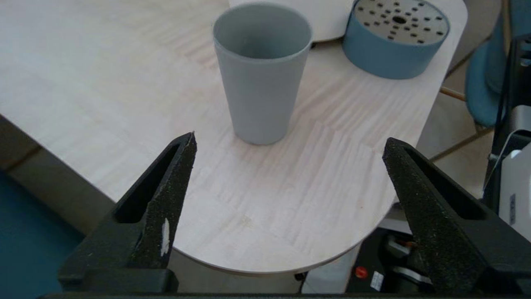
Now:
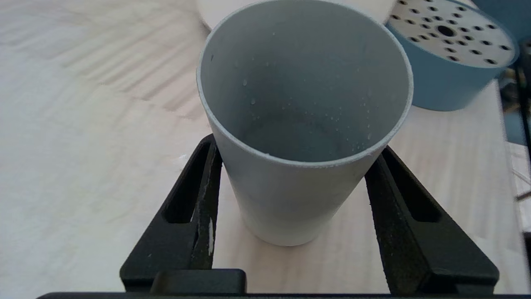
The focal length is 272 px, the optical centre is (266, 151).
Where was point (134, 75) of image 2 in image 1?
[182, 41]
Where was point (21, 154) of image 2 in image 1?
[115, 79]
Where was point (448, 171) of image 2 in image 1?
[379, 116]
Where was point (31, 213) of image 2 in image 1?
[118, 107]
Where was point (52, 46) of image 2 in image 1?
[136, 22]
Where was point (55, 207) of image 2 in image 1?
[130, 105]
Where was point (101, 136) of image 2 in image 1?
[158, 74]
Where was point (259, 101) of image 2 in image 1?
[238, 47]
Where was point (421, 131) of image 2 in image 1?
[369, 90]
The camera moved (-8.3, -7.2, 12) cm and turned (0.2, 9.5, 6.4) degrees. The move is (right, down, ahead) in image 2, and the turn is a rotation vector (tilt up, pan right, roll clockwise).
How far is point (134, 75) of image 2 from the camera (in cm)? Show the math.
Match in image 1: (182, 41)
Lens distortion: small
Corrected for the turn = (182, 41) rotated by (-0.2, -9.5, -6.4) degrees = (117, 48)
Shift in y = 48 - 75 = -27 px
Pixels from centre = 48 - 151 = -103 px
Depth = (focal length × move down - pixels from centre × move ahead) / shift = (272 × (-7.2) - (-103) × 12) / (-27) = (-1958.4 - (-1236)) / (-27) = -722.4 / (-27) = 26.8 cm
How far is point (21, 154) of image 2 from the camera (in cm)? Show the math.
Match in image 1: (115, 79)
Lens distortion: small
Corrected for the turn = (115, 79) rotated by (-0.2, -9.5, -6.4) degrees = (41, 93)
Shift in y = 93 - 154 = -61 px
Pixels from centre = 93 - 151 = -58 px
Depth = (focal length × move down - pixels from centre × move ahead) / shift = (272 × (-7.2) - (-58) × 12) / (-61) = (-1958.4 - (-696)) / (-61) = -1262.4 / (-61) = 20.7 cm
